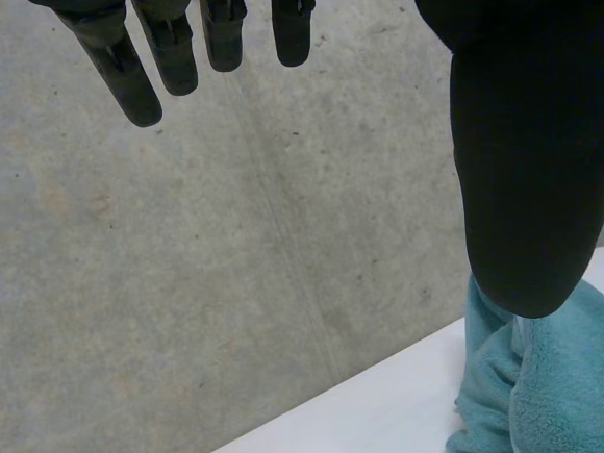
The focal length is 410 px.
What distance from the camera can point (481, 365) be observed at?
0.42m

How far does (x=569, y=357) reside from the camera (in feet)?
1.12

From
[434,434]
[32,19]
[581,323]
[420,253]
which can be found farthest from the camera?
[420,253]

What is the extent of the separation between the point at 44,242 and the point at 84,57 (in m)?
0.28

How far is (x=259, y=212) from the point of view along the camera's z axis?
0.67 meters

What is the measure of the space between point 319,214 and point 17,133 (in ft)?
1.51

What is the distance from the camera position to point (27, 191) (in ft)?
1.87

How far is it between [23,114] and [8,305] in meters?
0.27

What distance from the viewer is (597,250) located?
0.85m

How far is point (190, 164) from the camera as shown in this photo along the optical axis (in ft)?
2.10

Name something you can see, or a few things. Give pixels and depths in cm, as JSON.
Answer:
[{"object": "towel", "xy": [561, 396], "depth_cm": 32.8}]

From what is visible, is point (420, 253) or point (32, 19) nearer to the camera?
point (32, 19)

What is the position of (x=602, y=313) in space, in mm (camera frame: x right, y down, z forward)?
(273, 80, 366)

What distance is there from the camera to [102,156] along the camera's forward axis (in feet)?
1.97

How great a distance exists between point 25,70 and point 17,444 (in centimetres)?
51.4

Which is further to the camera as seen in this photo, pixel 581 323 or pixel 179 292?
pixel 179 292

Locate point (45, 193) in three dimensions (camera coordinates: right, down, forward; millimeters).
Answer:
(-362, -47, 576)

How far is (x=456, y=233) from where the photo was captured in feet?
2.58
